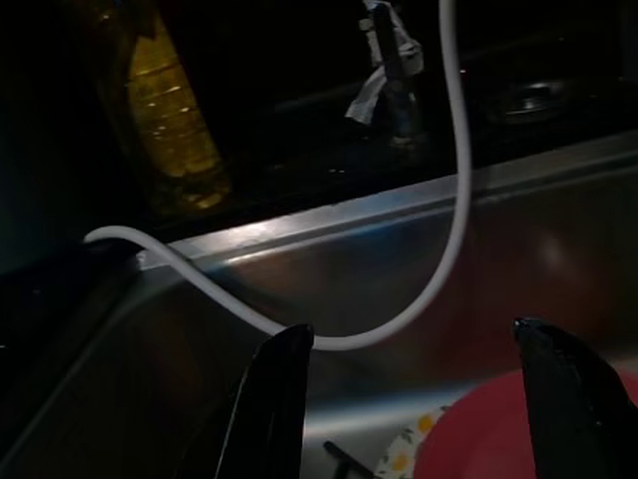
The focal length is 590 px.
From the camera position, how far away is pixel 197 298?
485 millimetres

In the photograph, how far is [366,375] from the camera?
528 millimetres

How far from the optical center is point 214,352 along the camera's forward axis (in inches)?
19.45

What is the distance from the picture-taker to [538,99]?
0.462 metres

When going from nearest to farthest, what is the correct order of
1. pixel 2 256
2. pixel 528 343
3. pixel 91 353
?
1. pixel 528 343
2. pixel 91 353
3. pixel 2 256

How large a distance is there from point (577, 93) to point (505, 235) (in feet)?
0.435

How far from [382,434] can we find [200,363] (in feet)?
0.561

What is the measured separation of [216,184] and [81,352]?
177 millimetres

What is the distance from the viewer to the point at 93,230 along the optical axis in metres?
0.532

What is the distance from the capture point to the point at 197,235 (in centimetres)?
50.3

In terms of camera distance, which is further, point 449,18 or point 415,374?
point 415,374

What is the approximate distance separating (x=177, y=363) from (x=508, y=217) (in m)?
0.286

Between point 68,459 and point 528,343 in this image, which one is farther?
point 68,459

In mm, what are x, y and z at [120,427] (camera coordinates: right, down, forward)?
(-141, 134, 427)

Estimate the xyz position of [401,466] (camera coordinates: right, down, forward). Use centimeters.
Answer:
(6.8, 18.9, 48.0)

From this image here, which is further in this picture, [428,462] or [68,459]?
[428,462]

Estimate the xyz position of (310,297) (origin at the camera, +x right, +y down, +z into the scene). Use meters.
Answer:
(-0.007, 0.048, 0.489)

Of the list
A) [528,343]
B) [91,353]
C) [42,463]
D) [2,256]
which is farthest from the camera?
[2,256]

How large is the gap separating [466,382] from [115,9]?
421 mm

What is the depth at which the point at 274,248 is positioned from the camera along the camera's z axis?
47.9 cm

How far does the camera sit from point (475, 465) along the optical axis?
18.15 inches

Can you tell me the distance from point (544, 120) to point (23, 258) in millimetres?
435

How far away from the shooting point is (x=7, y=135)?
47.9 cm
